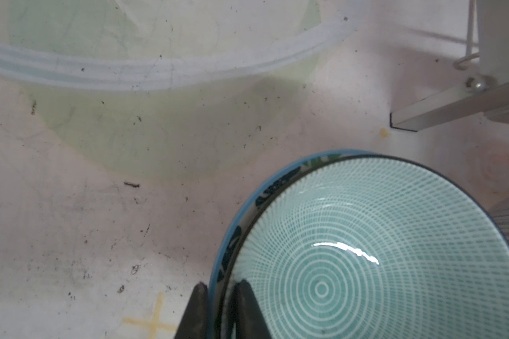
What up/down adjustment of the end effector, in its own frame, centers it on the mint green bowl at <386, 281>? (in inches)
The gripper should go 0.8in down.
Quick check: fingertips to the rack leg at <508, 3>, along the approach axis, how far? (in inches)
The rack leg at <508, 3>: 3.2in.
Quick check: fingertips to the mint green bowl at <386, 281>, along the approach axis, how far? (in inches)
The mint green bowl at <386, 281>: 0.9in.
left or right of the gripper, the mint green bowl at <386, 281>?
Right, I think.
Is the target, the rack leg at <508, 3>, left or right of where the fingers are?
It's right for the rack leg at <508, 3>.
